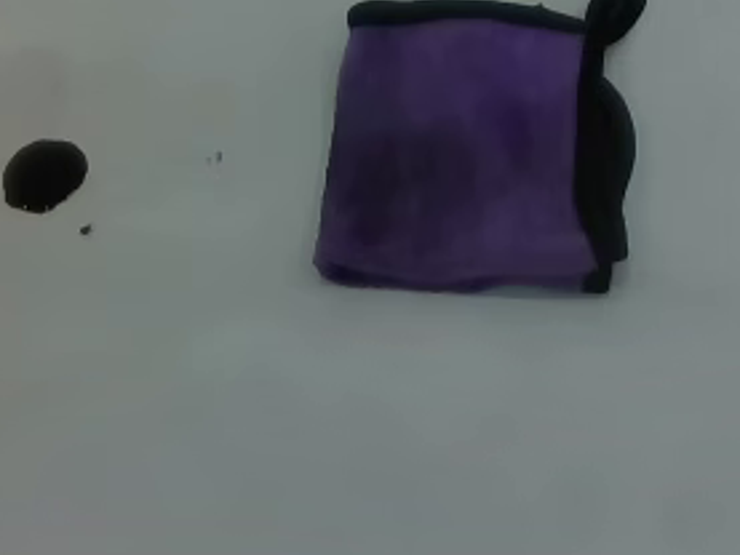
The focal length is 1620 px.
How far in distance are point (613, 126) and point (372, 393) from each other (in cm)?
13.5

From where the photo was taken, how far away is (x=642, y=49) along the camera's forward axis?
616 millimetres

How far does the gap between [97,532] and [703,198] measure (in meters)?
0.240

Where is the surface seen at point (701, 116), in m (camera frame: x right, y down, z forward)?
(0.122, -0.060, 0.596)

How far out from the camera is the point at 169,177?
60.9 centimetres

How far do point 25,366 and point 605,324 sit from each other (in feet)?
0.662

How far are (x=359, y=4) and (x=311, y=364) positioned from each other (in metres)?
0.156

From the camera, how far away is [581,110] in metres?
0.595

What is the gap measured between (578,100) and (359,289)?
0.108m

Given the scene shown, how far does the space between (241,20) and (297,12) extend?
22mm

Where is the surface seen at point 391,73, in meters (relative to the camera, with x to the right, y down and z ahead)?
(0.008, -0.077, 0.608)

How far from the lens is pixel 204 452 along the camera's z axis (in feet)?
1.789

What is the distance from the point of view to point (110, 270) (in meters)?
0.589

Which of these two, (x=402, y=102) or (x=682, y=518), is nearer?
(x=682, y=518)

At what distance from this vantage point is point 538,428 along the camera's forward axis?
0.536 m

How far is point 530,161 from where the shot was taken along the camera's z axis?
0.580 metres

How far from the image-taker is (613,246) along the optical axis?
563mm

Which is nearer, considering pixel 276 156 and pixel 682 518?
pixel 682 518

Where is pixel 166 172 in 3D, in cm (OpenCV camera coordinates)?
(-7.6, -3.9, 61.0)

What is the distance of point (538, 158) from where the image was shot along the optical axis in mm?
581
